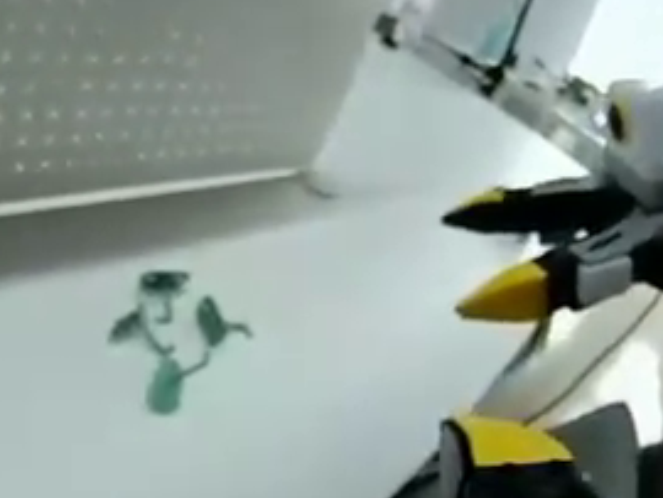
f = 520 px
farthest of point [190, 271] and point [426, 334]: Point [426, 334]
measured distance point [426, 334] to point [293, 175]: 28.7 cm
distance camera to point [448, 401]: 48.9 cm
